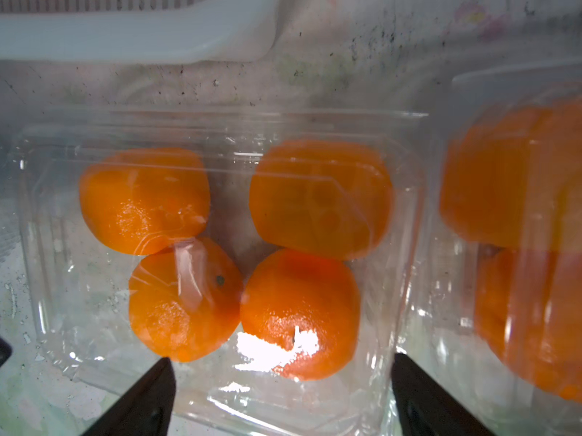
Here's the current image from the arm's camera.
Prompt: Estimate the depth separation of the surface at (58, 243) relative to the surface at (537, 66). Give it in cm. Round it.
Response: 9 cm

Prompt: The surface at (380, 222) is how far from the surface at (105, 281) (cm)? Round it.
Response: 26 cm

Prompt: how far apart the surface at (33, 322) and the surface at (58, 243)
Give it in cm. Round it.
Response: 11 cm

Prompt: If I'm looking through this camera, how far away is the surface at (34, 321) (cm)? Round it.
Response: 26 cm

